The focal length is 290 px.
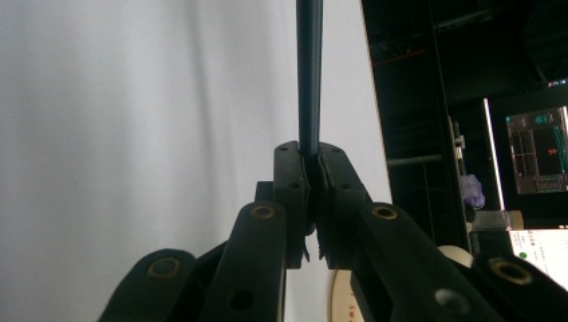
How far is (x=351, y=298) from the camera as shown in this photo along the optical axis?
20.2cm

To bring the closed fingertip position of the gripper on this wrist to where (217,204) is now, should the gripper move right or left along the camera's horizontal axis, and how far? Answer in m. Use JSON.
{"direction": "left", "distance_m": 0.041}

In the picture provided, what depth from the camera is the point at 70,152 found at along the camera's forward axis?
92mm

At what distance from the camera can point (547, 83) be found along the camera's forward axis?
1.418 m

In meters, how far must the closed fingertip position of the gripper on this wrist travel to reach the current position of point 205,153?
0.055

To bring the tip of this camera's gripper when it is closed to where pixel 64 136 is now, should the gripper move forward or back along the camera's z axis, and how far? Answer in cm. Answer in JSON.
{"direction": "back", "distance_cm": 2.1}

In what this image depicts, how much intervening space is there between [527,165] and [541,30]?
2.297 feet

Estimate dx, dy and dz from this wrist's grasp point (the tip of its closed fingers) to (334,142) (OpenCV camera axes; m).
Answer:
(0.039, -0.023, 0.162)

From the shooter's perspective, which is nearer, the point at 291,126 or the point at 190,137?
the point at 190,137

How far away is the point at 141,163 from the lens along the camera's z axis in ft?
0.367

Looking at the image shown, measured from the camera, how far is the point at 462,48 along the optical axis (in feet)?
5.427

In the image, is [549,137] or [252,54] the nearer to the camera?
[252,54]

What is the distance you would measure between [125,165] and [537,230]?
6.186ft

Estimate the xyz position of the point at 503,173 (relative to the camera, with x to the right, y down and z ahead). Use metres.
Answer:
(1.096, 0.066, 1.444)

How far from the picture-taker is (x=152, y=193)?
0.375 ft

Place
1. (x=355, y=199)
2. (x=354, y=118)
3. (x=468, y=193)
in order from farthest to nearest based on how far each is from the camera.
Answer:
(x=468, y=193)
(x=354, y=118)
(x=355, y=199)

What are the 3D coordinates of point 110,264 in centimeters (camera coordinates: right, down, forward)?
(-5.9, 3.5, 9.8)

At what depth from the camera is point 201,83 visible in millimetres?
143

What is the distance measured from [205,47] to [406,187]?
1651 mm

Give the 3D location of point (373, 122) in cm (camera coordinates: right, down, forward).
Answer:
(12.3, -5.2, 40.1)

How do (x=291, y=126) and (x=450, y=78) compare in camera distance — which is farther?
(x=450, y=78)

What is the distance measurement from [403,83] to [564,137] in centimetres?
79.0

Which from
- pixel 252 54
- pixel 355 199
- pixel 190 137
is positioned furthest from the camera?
pixel 252 54

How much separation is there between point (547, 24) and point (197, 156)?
2018mm

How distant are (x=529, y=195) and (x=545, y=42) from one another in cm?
77.8

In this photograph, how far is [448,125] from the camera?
106.4 centimetres

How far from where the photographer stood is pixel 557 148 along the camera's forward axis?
1.367m
